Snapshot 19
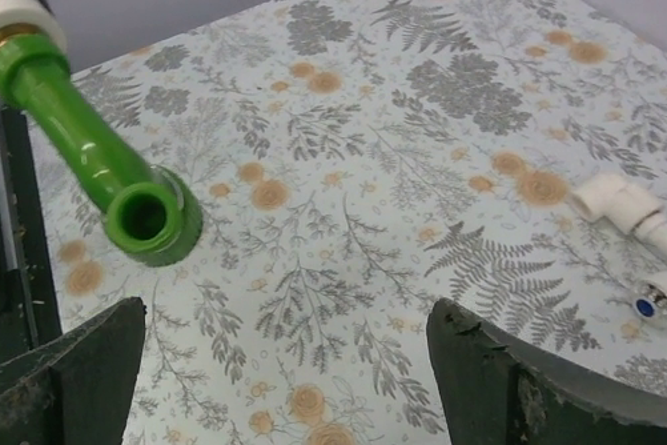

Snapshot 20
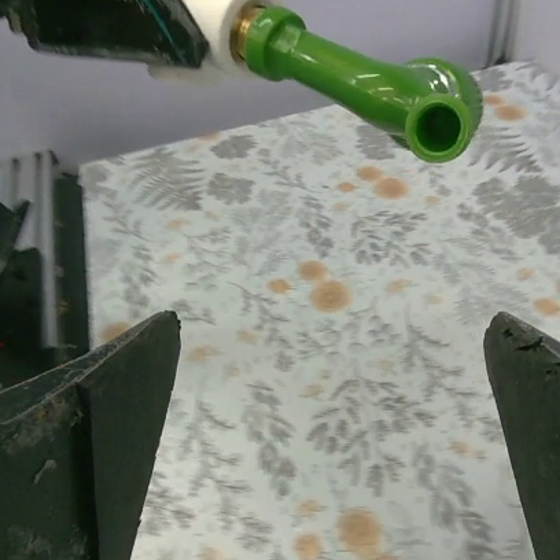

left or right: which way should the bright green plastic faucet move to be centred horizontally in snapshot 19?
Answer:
right
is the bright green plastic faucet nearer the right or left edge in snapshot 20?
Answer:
right
